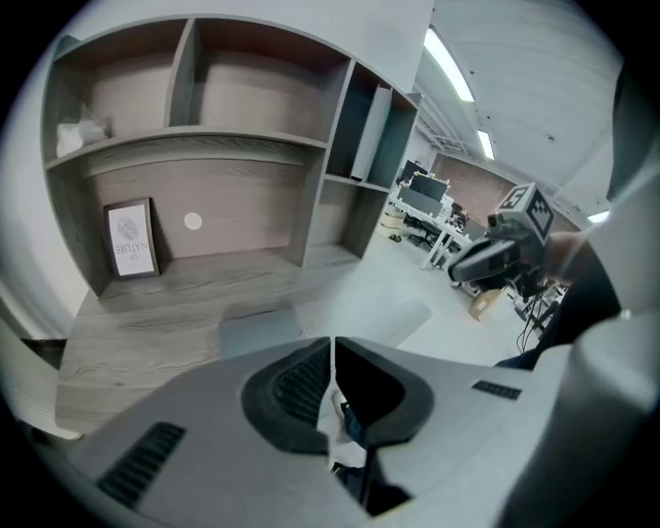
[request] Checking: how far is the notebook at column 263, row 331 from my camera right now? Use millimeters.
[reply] 282 millimeters
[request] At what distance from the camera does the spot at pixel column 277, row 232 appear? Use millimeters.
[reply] 505 millimeters
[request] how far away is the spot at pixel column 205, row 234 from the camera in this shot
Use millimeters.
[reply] 376 millimeters
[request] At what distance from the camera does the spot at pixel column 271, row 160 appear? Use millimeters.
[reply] 350 millimeters
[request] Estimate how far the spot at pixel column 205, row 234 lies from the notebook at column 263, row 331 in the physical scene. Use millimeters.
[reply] 333 millimeters
